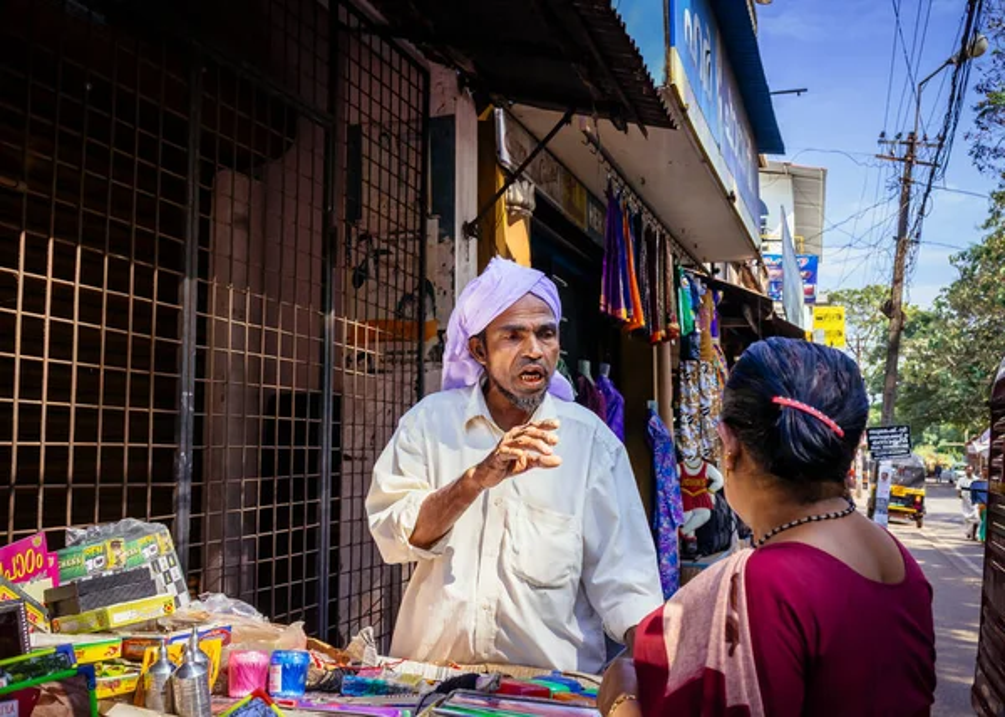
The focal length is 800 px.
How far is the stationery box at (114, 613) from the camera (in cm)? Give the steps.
Endpoints: (52, 631), (175, 603)
Real size ≈ 31.2 cm
Size in pixels = √((175 − 52)² + (631 − 603)²) = 126 px
Distance from the camera = focal length × real size ÷ size in pixels = 800 × 31.2 ÷ 126 = 198.1 cm
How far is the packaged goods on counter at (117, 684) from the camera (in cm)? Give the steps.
Endpoints: (95, 676), (140, 676)
Real size ≈ 9.5 cm
Size in pixels = 140 − 95 = 45 px
Distance from the camera = focal length × real size ÷ size in pixels = 800 × 9.5 ÷ 45 = 168.9 cm
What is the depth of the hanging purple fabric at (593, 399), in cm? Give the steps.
Endpoints: (579, 375), (606, 424)
Real size ≈ 41.0 cm
Size in pixels = √((606 − 579)² + (424 − 375)²) = 56 px
Distance from the camera = focal length × real size ÷ size in pixels = 800 × 41.0 ÷ 56 = 585.7 cm
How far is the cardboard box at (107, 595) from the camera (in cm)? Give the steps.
Endpoints: (45, 605), (153, 578)
Real size ≈ 28.2 cm
Size in pixels = √((153 − 45)² + (605 − 578)²) = 111 px
Distance from the camera = focal length × real size ÷ size in pixels = 800 × 28.2 ÷ 111 = 203.2 cm
